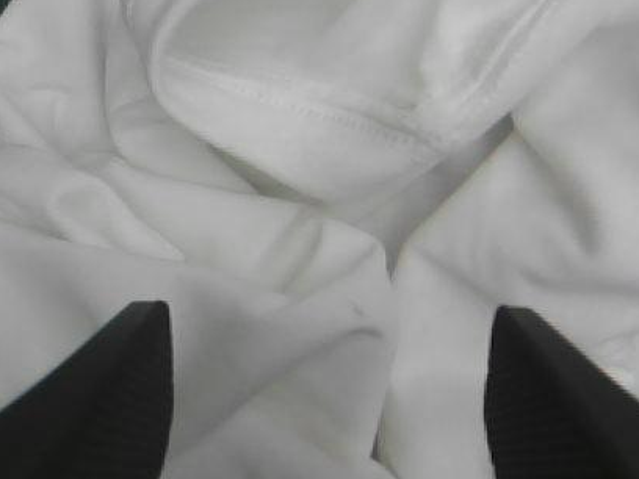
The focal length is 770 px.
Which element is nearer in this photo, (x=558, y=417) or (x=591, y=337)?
(x=558, y=417)

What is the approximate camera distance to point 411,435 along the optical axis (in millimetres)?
184

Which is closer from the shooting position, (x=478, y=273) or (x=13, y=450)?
(x=13, y=450)

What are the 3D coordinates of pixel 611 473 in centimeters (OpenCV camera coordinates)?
(2.8, 2.3, 7.9)

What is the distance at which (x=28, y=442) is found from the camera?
0.082 m

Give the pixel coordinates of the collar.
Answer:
(277, 105)

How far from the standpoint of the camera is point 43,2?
214 mm

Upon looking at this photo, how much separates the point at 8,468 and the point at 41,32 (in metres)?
0.167

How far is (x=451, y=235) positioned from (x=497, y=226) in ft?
0.036

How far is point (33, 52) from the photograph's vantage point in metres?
0.215

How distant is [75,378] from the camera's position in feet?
0.312

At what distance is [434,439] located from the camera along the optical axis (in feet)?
0.605

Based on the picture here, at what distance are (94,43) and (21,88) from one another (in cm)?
2.4

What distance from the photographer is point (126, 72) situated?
208 millimetres

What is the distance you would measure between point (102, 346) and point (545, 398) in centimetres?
5.6

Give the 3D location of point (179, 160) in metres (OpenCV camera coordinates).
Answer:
(-0.036, -0.020, 0.199)

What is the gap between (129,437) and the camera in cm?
10.3
